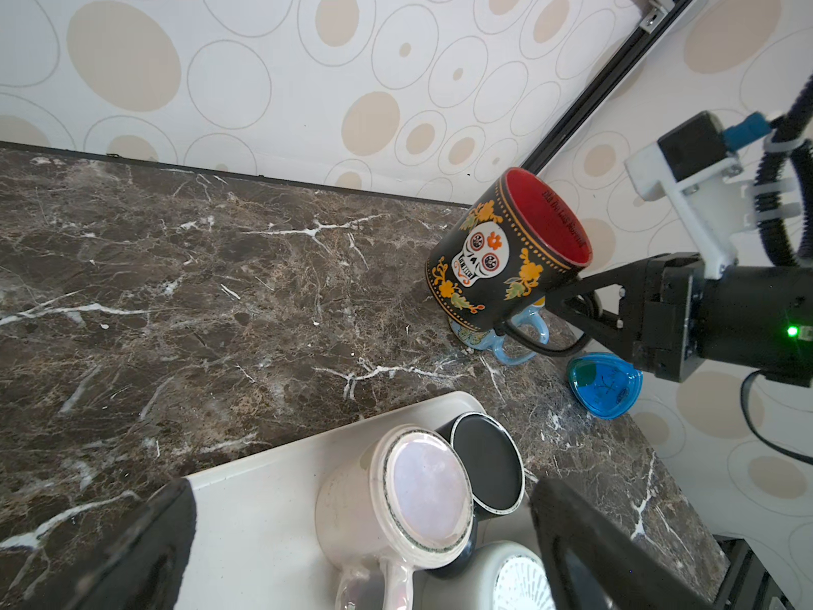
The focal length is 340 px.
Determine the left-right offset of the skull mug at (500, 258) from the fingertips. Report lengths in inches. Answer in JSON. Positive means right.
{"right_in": 4.5}

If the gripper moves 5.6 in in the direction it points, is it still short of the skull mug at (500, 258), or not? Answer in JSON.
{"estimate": true}

